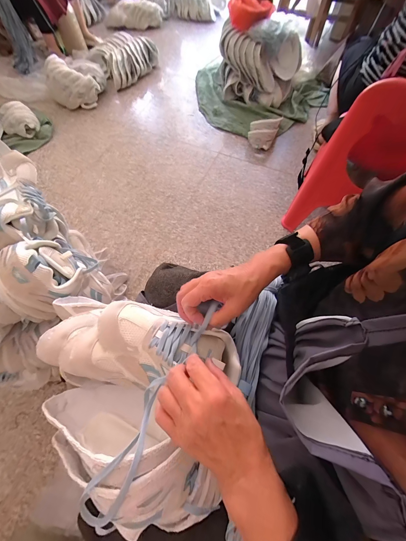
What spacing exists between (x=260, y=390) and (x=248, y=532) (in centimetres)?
18.8

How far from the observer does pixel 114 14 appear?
1.814m

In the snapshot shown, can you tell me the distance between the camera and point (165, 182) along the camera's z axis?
1164 millimetres

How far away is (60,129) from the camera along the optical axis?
1372 millimetres

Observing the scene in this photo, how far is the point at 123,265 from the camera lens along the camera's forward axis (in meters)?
0.962

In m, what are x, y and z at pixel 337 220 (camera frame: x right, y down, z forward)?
(0.190, -0.071, 0.323)

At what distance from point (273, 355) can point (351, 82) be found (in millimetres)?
1219

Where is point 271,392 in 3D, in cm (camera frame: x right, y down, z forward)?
(10.4, 18.7, 35.1)

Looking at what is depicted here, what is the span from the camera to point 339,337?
0.761 ft

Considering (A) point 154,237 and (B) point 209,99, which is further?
(B) point 209,99

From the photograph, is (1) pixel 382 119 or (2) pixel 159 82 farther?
(2) pixel 159 82

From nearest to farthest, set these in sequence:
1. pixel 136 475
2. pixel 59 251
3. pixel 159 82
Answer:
pixel 136 475 → pixel 59 251 → pixel 159 82

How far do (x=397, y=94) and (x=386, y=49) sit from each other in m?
0.484

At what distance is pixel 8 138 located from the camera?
50.74 inches

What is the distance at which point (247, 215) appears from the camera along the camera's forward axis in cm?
107.0

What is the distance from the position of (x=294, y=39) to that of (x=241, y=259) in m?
1.408

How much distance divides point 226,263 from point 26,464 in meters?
0.907

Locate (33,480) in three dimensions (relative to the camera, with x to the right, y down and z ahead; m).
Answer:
(-0.489, 0.602, 0.656)

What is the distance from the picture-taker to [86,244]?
28.70 inches

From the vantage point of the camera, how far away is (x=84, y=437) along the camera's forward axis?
13.22 inches

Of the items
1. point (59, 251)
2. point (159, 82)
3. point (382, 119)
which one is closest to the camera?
point (59, 251)

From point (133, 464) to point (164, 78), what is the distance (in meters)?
2.138

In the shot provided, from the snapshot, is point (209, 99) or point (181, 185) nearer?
point (181, 185)
